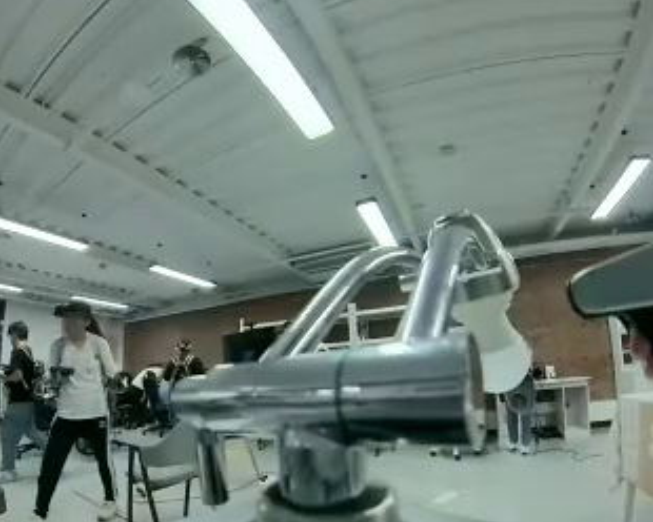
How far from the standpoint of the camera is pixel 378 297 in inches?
184.05

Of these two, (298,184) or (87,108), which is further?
(298,184)

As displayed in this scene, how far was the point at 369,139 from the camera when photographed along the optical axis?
2.284 m

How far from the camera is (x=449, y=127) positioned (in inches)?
98.62

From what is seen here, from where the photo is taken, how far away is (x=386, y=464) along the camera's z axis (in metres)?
2.757

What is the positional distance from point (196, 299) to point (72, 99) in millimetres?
3514

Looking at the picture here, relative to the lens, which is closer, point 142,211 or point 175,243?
point 142,211

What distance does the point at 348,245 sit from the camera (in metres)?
4.599

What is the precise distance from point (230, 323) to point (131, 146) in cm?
297.9

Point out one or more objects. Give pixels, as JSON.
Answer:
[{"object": "horizontal bar", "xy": [340, 394]}]

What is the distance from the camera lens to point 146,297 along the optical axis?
15.994 ft

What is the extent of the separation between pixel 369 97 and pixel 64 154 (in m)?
2.491

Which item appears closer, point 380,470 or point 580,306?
point 580,306

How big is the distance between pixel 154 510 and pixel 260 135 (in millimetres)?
2669

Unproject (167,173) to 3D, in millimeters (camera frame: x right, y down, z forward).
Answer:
(-1458, -859, 2818)

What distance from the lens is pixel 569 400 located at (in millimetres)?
3232

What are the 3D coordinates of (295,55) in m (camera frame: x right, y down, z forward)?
(-0.175, -1.265, 1.857)

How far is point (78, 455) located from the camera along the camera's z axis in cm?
280.3
